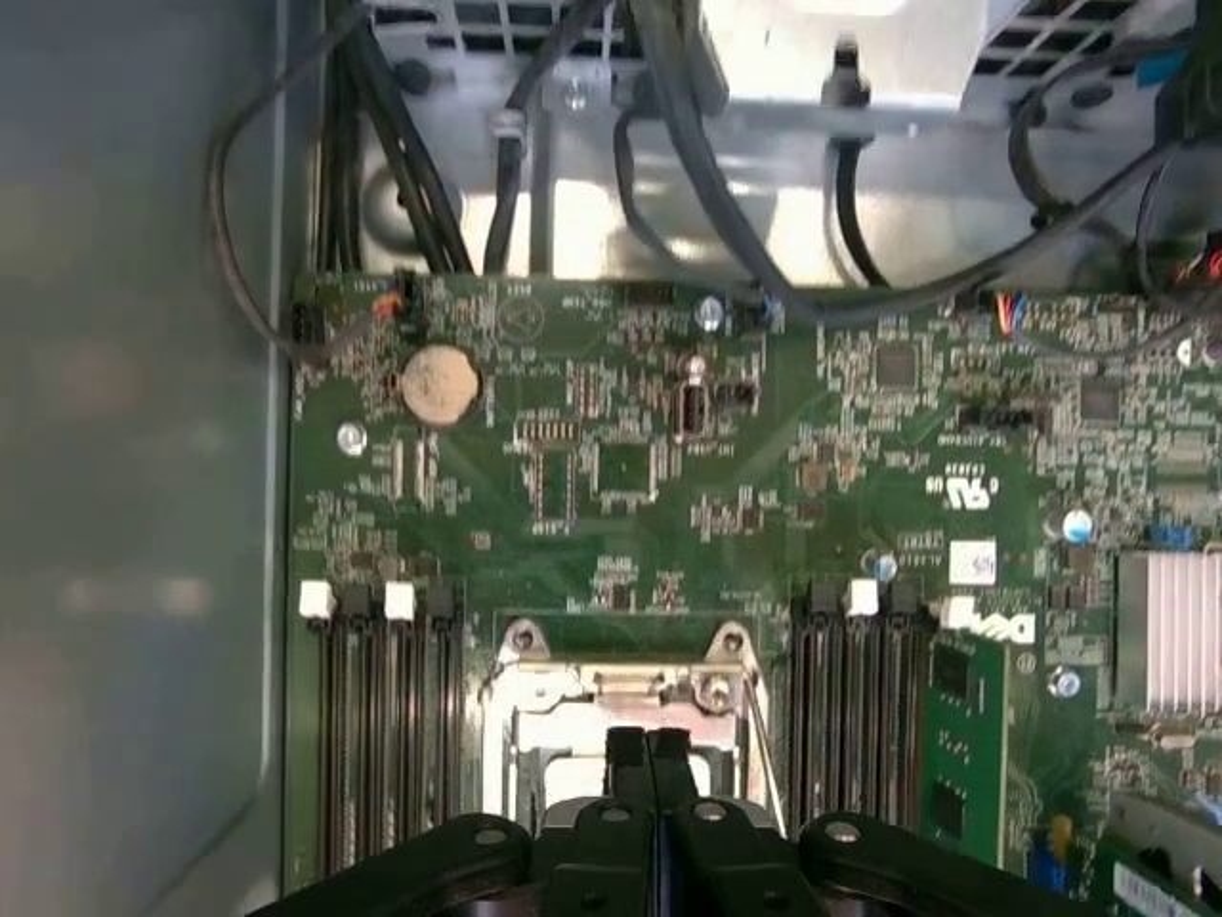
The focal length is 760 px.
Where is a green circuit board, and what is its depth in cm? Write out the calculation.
Location: (634, 467)
Edge pixels: (289, 581), (1116, 581)
Size in pixels = 1116 - 289 = 827 px
Actual size: about 22.5 cm
Distance = focal length * actual size / size in pixels = 760 * 22.5 / 827 = 20.7 cm
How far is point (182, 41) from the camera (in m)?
0.146
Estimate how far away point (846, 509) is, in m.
0.205
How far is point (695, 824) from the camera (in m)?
0.108
